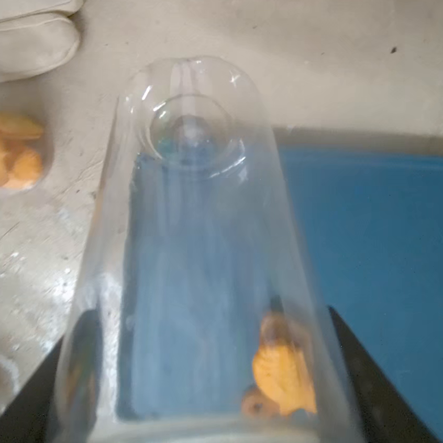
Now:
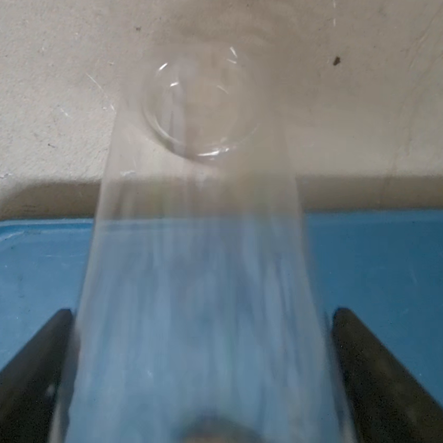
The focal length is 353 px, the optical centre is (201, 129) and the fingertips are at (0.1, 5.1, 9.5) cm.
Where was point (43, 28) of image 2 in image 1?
[196, 26]
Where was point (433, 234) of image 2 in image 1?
out of view
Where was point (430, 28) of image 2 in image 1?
out of view
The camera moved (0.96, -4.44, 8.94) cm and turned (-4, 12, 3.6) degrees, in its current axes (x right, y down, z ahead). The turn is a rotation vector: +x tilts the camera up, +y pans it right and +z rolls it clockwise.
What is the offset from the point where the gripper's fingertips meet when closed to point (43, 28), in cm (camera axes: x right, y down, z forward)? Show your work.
Same point in image 1: (196, 26)
Lens distortion: small
Without the rotation = (196, 26) rotated by (4, -12, -3.6) degrees = (112, -2)
Shift in x = 112 - 43 = 69 px
Pixels from centre = 112 - 201 = -89 px
Depth = (focal length * move right - pixels from centre * move ahead) / shift = (353 * 0.96 - (-89) * 8.94) / 69 = (338.88 - (-795.66)) / 69 = 1134.54 / 69 = 16.4 cm
Right of the camera ≈ -7.4 cm
Down from the camera ≈ -4.4 cm
Offset = (right, down, depth) - fingertips = (-7.4, -4.4, 16.4) - (0.1, 5.1, 9.5) = (-7.5, -9.5, 6.9) cm
Between the fingers? no
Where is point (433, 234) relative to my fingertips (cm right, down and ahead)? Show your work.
Same point in image 1: out of view, so can't triangulate
Estimated depth ≈ 18.0 cm
Right of the camera ≈ 11.8 cm
Down from the camera ≈ 5.0 cm
Offset = (right, down, depth) - fingertips = (11.8, 5.0, 18.0) - (0.1, 5.1, 9.5) = (11.7, -0.1, 8.5) cm
Between the fingers? no
